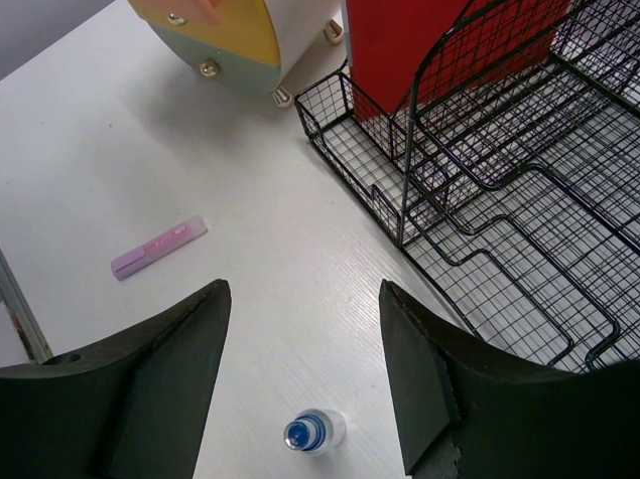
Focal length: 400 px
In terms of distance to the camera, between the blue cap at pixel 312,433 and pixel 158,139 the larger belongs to pixel 158,139.
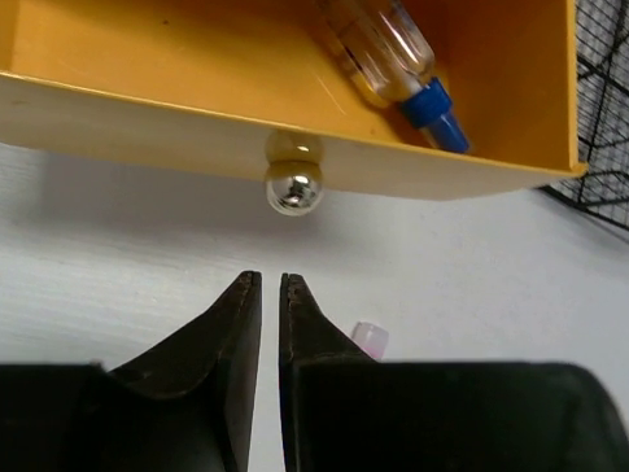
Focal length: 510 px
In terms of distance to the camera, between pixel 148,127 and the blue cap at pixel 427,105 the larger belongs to the blue cap at pixel 427,105.
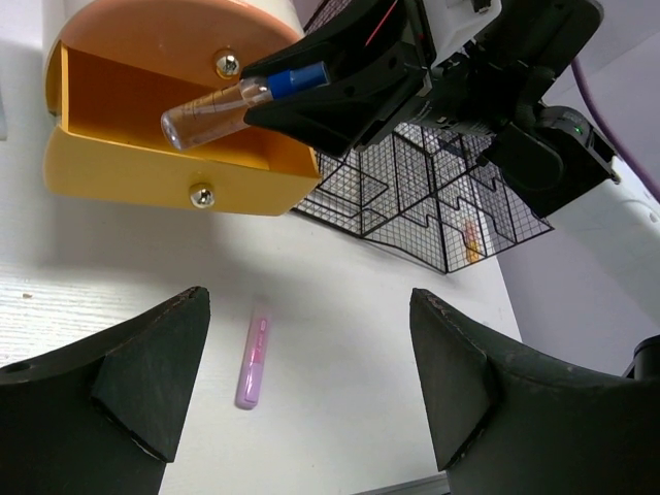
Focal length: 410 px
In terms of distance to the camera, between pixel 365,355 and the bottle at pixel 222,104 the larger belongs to pixel 365,355.
